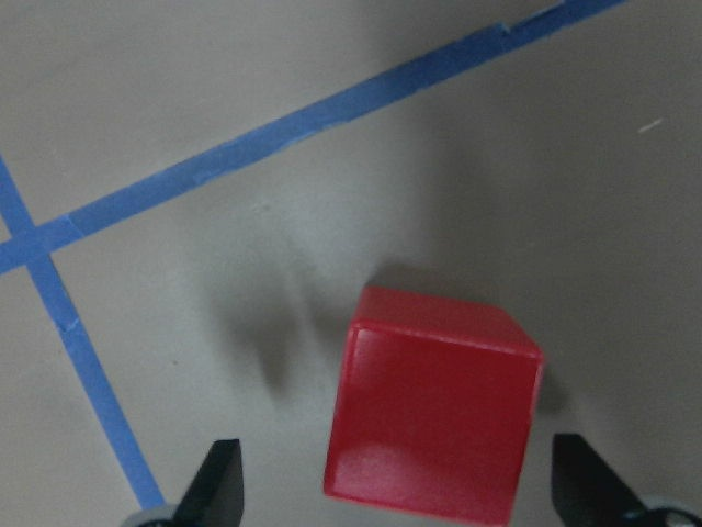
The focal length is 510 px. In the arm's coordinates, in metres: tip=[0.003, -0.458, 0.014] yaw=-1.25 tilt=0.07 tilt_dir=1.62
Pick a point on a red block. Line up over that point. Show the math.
Red block: at (442, 372)
Where the gripper would land: (393, 448)
Error right in the picture ≈ 0.013 m
Error up in the picture ≈ 0.035 m
Picture right, in the arm's axes = (cos(yaw), sin(yaw)) = (cos(-1.25), sin(-1.25)) = (0.315, -0.949)
Picture up, in the arm's axes = (-sin(yaw), cos(yaw)) = (0.949, 0.315)
Move = error right × picture right + error up × picture up = 0.013 × (0.315, -0.949) + 0.035 × (0.949, 0.315) = (0.037, -0.001) m
Goal = tip + move = (0.003, -0.458) + (0.037, -0.001) = (0.040, -0.459) m
Length of the move = √(0.037² + (-0.001)²) = 0.037 m
Lined up before the move (within 0.02 m)? 0.037 ≥ 0.02, so no
